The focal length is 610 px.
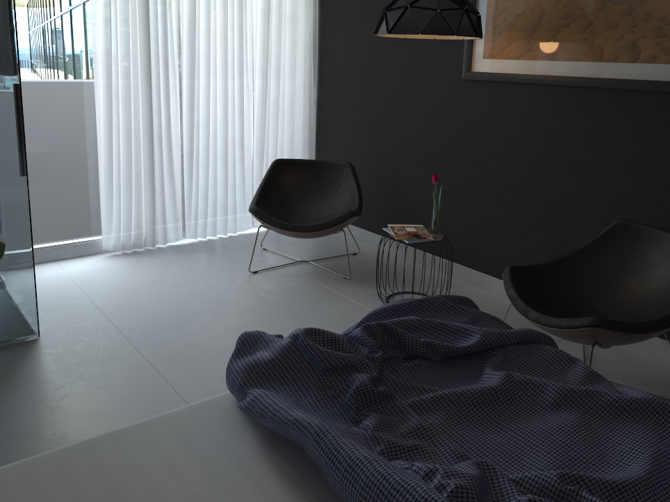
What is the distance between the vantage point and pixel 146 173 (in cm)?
445

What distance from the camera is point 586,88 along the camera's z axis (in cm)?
323

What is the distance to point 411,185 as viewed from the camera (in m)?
4.42

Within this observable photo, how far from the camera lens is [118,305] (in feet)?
11.8

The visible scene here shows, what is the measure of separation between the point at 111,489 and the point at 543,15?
3132 millimetres

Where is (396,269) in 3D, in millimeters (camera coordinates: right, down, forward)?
(432, 130, 4344)

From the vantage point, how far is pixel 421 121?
4237 millimetres

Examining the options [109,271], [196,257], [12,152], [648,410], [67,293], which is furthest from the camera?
[196,257]

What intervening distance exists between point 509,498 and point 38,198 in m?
3.77

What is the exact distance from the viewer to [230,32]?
14.9 ft

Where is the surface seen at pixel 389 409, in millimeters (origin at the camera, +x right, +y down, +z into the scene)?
(144, 415, 1662)

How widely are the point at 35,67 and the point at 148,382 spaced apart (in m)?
2.37

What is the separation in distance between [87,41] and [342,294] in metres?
2.42

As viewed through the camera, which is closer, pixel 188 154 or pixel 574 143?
pixel 574 143

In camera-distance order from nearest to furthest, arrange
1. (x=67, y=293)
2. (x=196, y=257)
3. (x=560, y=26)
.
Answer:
(x=560, y=26) < (x=67, y=293) < (x=196, y=257)

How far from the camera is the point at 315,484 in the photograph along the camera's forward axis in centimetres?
153

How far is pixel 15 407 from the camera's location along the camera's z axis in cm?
257

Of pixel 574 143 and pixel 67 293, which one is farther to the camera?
pixel 67 293

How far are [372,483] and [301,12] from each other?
4.29m

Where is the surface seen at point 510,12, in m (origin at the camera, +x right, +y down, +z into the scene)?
(1.03, -1.41, 3.51)

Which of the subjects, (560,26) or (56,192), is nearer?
(560,26)

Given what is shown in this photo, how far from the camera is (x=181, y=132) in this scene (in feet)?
14.8

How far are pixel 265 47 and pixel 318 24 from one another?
58 cm
